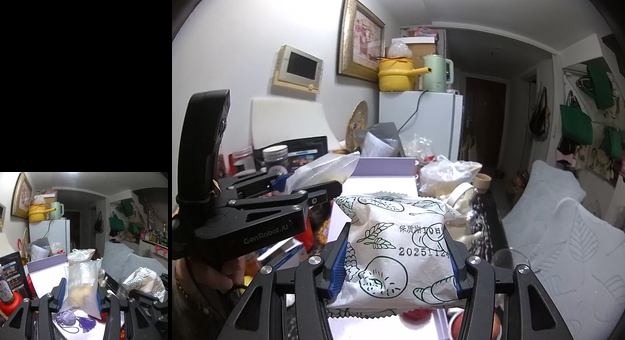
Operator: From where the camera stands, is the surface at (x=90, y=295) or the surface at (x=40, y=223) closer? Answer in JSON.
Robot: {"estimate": "surface at (x=90, y=295)"}
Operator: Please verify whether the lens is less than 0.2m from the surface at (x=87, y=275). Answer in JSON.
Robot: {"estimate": true}
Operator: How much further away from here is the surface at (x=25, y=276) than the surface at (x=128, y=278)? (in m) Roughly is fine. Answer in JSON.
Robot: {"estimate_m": 0.17}
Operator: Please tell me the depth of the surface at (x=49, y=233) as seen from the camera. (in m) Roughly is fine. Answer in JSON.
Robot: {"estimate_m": 0.85}
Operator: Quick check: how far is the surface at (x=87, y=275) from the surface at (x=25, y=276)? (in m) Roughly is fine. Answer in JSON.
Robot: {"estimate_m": 0.31}
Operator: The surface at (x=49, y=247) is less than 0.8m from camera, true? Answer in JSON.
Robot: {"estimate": true}
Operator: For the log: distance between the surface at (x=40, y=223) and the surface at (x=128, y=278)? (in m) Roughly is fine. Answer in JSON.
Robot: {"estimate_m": 0.97}
